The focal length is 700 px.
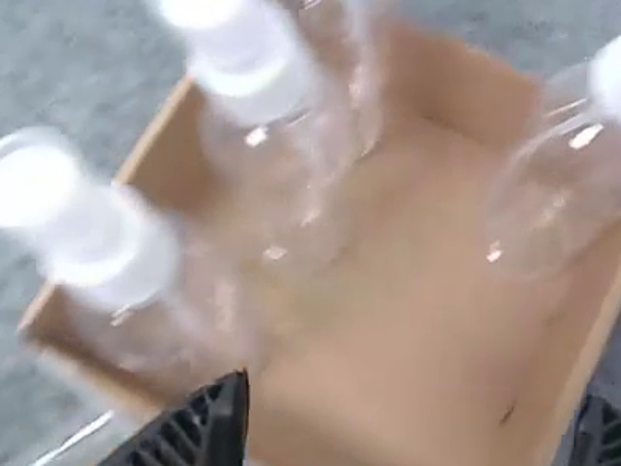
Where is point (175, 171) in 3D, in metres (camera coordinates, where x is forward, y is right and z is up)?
(0.251, -0.047, 0.022)

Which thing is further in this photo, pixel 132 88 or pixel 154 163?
pixel 132 88

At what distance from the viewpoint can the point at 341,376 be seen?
0.848 feet

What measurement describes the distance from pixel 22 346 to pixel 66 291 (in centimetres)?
6.1

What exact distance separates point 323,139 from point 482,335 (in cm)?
11.0

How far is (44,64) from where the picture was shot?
0.31m

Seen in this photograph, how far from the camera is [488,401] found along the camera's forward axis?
0.25m

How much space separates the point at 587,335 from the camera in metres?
0.21

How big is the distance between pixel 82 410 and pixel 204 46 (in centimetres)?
16.1

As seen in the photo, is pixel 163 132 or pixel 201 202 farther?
pixel 201 202

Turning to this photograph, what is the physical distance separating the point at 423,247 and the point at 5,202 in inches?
7.07

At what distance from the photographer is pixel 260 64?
156 millimetres

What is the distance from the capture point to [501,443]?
0.804ft

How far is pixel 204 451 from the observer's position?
0.356 feet

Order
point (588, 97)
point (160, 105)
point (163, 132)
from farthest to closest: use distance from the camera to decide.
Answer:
1. point (160, 105)
2. point (163, 132)
3. point (588, 97)

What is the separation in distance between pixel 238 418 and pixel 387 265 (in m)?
0.16

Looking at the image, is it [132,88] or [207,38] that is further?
[132,88]

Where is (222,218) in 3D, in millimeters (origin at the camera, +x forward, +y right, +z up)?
(284, -35, 6)

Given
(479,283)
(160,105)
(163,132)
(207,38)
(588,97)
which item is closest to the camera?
(207,38)

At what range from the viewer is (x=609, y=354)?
0.26 meters

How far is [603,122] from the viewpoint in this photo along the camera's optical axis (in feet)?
0.58

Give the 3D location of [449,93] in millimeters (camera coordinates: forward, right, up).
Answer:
(267, 52, 52)

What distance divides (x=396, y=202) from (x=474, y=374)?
75 millimetres
